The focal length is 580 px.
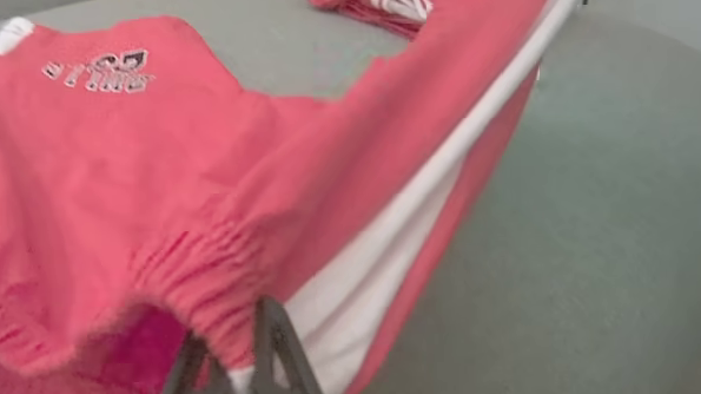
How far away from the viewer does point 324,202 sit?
0.144 metres

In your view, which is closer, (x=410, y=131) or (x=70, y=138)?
(x=410, y=131)

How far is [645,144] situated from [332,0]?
24.9 centimetres

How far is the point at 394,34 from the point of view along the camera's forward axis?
47.8 centimetres

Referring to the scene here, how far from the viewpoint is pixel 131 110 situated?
0.290 metres

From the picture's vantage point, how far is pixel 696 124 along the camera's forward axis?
18.46 inches

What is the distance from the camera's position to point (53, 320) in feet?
0.547

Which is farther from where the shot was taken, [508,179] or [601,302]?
[508,179]

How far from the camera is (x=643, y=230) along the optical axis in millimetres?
349

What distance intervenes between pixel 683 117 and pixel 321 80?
0.272 meters

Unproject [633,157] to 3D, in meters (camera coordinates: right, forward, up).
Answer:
(0.176, 0.407, 0.023)

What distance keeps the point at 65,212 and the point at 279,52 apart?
0.240 metres

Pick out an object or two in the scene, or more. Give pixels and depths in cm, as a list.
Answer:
- garment (98,181): 23.5 cm

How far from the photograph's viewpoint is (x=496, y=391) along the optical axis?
241mm

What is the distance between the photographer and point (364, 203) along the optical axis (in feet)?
0.501

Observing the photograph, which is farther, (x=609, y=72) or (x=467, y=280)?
(x=609, y=72)

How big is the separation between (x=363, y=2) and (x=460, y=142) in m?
0.328

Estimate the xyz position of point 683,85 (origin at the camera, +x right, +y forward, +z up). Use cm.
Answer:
(26.2, 52.4, 8.6)
